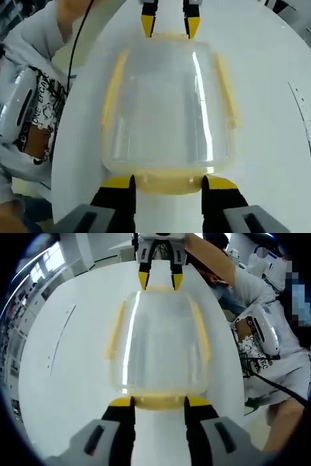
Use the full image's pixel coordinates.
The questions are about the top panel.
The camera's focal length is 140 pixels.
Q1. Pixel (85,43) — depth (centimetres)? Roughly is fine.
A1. 138 cm.

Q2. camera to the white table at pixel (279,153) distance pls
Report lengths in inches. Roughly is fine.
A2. The white table at pixel (279,153) sits about 7 in away.

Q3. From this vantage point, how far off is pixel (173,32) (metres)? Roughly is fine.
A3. The camera is 0.32 m from pixel (173,32).

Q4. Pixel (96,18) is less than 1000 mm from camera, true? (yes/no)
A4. No

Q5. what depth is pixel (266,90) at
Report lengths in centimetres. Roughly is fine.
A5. Estimated at 23 cm.

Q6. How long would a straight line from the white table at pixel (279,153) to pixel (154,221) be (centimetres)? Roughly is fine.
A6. About 24 cm.

